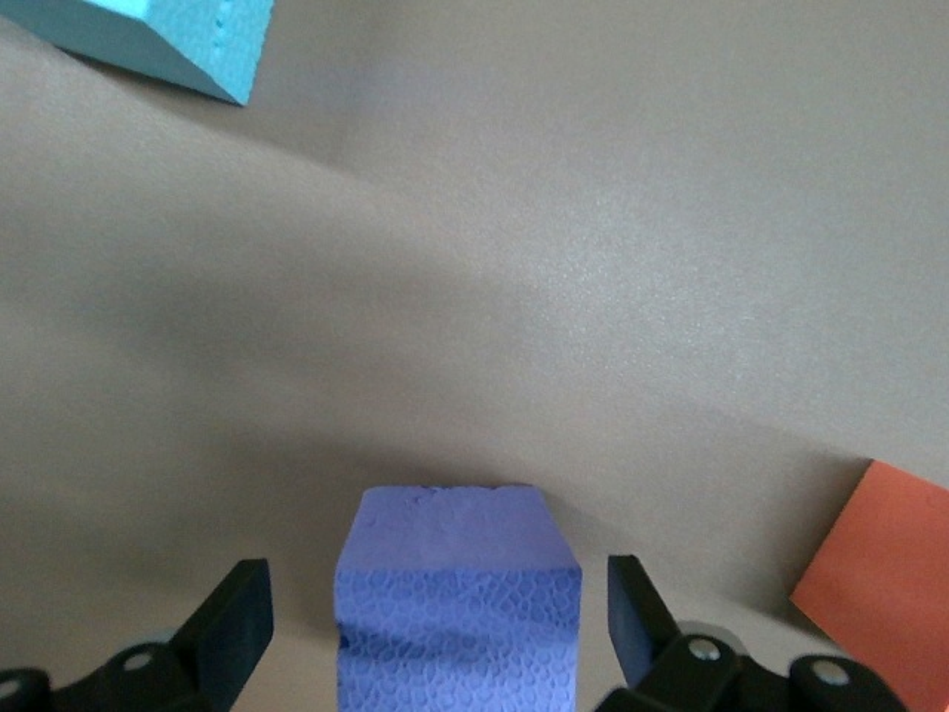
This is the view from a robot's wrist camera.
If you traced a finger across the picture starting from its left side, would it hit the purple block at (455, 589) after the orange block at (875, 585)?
no
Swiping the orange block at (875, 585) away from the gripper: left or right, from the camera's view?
right
